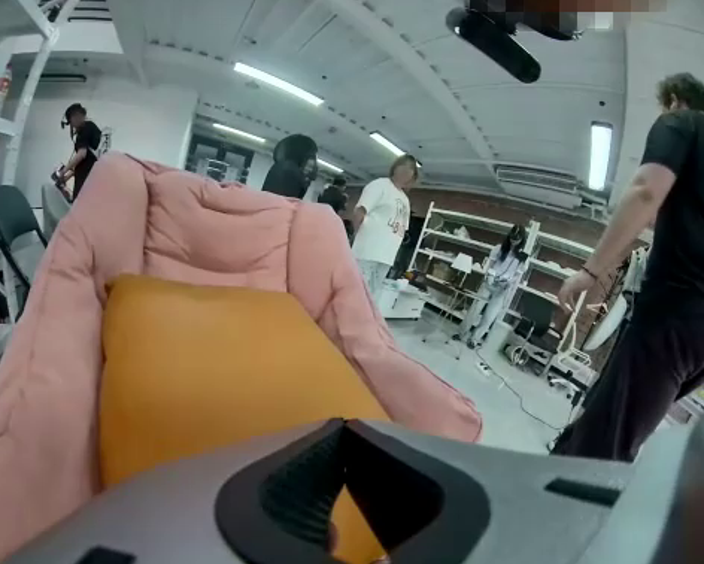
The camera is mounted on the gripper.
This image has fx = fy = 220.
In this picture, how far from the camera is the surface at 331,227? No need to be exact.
The surface at 331,227 has a depth from the camera of 0.6 m.

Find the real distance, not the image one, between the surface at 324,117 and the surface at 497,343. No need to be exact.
Straight-line distance, the surface at 324,117 to the surface at 497,343: 4.7 m.

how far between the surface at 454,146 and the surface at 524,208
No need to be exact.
Measured in 3D, the distance from the surface at 454,146 to the surface at 524,208 is 1.7 m.

